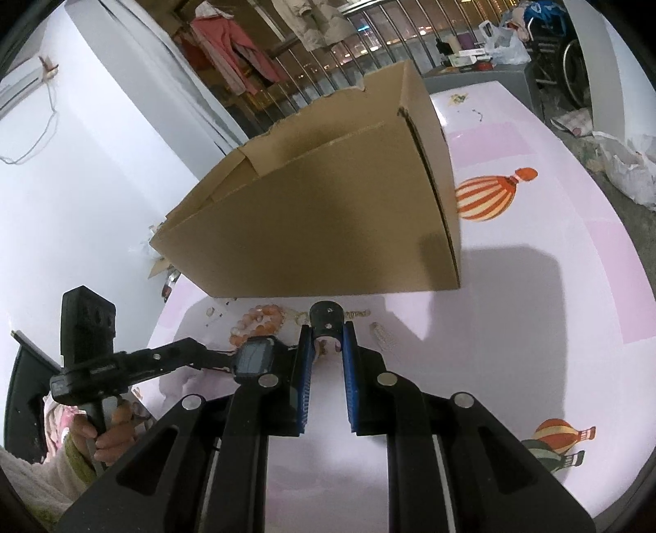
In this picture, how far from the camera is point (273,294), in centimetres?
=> approximately 23.3 cm
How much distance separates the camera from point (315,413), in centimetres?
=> approximately 14.5 cm
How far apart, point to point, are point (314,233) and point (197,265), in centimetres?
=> approximately 16.2 cm
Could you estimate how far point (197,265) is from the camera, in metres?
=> approximately 0.239 m
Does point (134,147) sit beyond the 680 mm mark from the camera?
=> yes
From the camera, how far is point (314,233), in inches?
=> approximately 5.5 in
